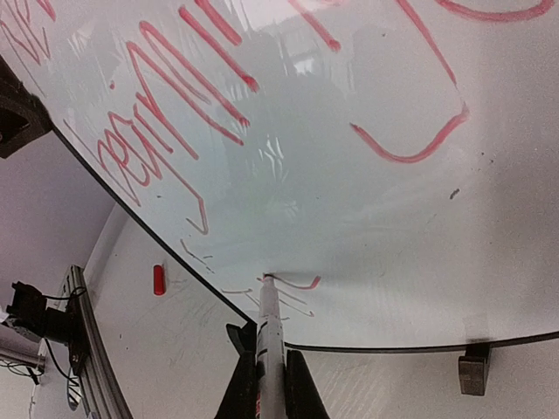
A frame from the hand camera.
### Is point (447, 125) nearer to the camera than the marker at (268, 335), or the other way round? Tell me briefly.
point (447, 125)

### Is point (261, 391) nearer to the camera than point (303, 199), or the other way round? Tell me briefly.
point (261, 391)

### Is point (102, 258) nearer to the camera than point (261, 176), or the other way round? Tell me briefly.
point (261, 176)

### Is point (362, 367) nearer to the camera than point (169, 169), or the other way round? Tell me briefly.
point (169, 169)

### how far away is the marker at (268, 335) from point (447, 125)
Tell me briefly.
Approximately 8.8cm.

